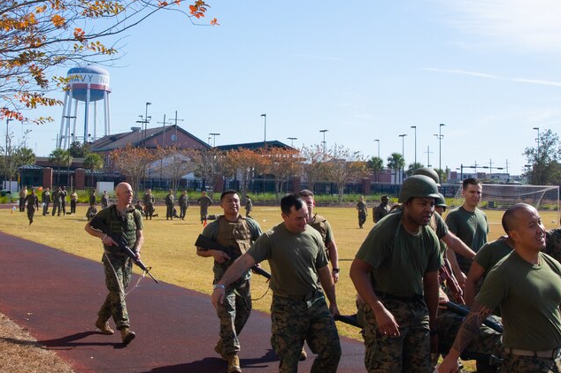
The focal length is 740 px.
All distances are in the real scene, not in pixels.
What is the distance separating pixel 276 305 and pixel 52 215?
36.7m

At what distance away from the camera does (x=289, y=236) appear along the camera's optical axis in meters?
5.90

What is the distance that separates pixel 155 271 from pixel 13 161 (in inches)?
2379

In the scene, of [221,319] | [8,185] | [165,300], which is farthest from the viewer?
[8,185]

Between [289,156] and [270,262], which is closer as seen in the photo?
[270,262]

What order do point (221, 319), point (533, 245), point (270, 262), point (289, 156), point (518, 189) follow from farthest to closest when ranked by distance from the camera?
point (289, 156), point (518, 189), point (221, 319), point (270, 262), point (533, 245)

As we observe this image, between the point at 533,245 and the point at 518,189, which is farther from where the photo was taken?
the point at 518,189

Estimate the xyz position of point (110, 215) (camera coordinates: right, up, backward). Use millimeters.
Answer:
(-1950, -329, -8471)

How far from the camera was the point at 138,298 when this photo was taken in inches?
452

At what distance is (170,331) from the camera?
9.05 m

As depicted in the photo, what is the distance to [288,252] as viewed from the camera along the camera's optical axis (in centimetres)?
578

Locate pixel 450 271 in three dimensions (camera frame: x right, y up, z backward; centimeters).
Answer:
(147, -74, -646)

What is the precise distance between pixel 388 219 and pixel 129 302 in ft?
22.8

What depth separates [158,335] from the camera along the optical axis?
8811 millimetres

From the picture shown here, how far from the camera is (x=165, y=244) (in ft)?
75.4

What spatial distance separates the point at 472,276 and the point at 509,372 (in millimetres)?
1211

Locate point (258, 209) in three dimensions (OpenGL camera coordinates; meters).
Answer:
(-1.69, -1.75, -57.66)

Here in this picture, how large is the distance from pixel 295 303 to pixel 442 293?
1215mm

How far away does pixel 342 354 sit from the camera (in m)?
7.91

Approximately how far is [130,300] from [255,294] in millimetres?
2366

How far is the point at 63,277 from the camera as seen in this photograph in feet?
46.2

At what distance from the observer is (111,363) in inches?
289
